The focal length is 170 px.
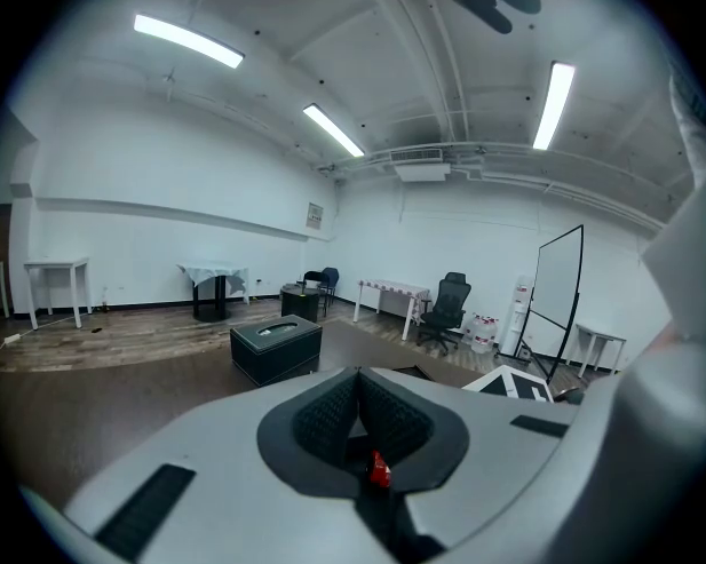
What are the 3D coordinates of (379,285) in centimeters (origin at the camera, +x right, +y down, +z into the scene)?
(45.8, 6.1, 298.1)

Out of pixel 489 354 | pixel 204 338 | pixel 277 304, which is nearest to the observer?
pixel 204 338

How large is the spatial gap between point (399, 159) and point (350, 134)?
110.9cm

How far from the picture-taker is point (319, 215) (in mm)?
4359

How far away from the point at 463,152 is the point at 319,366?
3814 mm

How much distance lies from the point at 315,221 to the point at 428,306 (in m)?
3.42

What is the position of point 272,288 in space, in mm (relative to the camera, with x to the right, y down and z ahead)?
(-1851, 161, 3801)

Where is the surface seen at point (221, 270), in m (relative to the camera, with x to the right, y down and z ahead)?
(-1.772, -0.151, 2.013)

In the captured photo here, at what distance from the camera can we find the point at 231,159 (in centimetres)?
239.5

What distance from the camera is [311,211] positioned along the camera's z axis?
4.13 meters

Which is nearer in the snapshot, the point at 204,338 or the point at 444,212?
the point at 204,338

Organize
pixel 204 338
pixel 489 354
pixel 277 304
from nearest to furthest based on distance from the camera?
pixel 204 338 → pixel 489 354 → pixel 277 304

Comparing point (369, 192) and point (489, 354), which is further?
point (369, 192)

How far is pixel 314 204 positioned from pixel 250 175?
170.8cm

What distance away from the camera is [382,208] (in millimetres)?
3995

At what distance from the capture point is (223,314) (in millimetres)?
2273

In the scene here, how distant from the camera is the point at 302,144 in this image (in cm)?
301.4

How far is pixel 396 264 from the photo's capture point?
3849mm

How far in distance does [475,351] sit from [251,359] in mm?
3369

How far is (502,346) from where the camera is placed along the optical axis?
96.08 inches

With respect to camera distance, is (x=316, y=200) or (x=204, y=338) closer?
(x=204, y=338)

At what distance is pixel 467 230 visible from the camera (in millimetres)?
3001

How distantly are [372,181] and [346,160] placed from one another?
93.0cm
